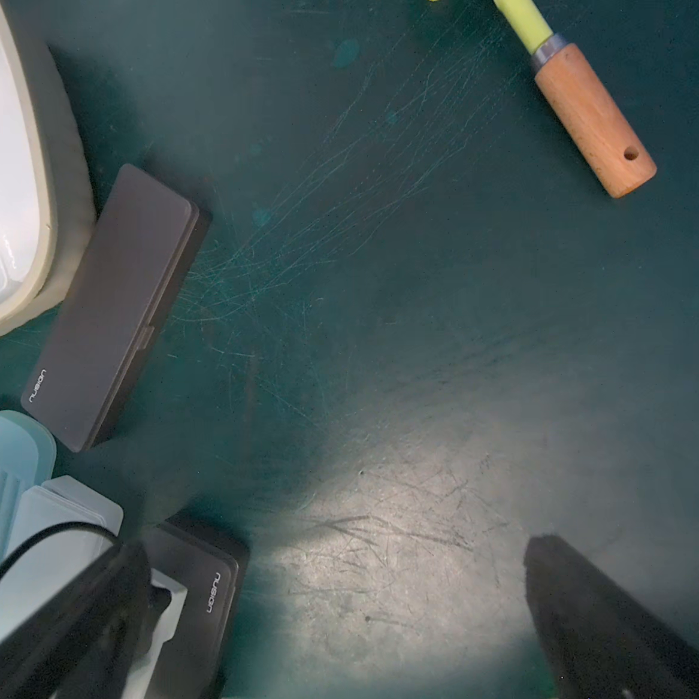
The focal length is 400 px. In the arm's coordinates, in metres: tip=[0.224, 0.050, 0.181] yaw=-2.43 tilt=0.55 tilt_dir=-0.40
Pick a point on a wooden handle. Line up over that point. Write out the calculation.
Wooden handle: at (590, 115)
Spot straight below the gripper: (399, 435)
Offset right in the picture ≈ 0.104 m
Offset up in the picture ≈ 0.171 m
Picture right, in the arm's axes = (cos(yaw), sin(yaw)) = (cos(-2.43), sin(-2.43)) = (-0.757, -0.653)
Picture up, in the arm's axes = (-sin(yaw), cos(yaw)) = (0.653, -0.757)
Move = offset right · picture right + offset up · picture up = 0.104 · (-0.757, -0.653) + 0.171 · (0.653, -0.757) = (0.033, -0.197) m
Goal = tip + move = (0.224, 0.050) + (0.033, -0.197) = (0.257, -0.147) m
Distance to move = √(0.033² + (-0.197)²) = 0.200 m
Lined up before the move (within 0.02 m)? 0.200 ≥ 0.02, so no
